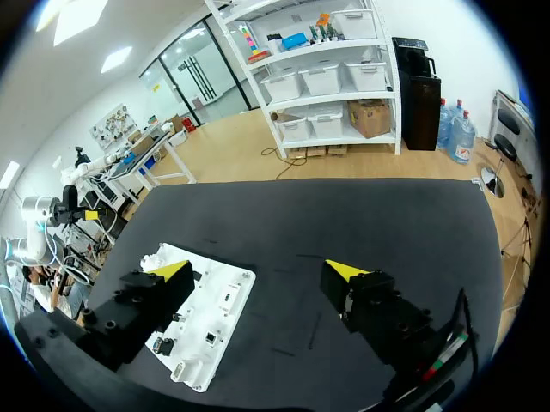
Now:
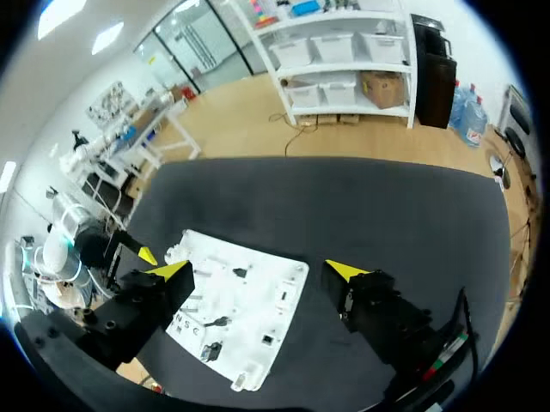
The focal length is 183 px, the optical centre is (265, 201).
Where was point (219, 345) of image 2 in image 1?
[172, 341]
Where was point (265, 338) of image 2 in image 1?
[208, 336]
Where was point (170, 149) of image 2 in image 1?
[167, 178]
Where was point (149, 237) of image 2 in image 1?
[131, 248]
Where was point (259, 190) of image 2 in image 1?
[224, 210]
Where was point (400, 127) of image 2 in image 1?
[388, 155]
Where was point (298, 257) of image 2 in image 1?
[249, 266]
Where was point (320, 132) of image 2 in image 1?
[309, 165]
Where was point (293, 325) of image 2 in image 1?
[236, 328]
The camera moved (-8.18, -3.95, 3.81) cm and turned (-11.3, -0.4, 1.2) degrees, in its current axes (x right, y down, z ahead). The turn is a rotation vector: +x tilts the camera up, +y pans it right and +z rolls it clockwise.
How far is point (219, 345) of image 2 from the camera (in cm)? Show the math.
Same point in image 1: (172, 341)
Lens distortion: too large to triangulate
Estimated depth ≈ 22.8 cm
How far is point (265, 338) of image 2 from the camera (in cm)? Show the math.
Same point in image 1: (208, 336)
Lens distortion: too large to triangulate
Estimated depth ≈ 21.5 cm
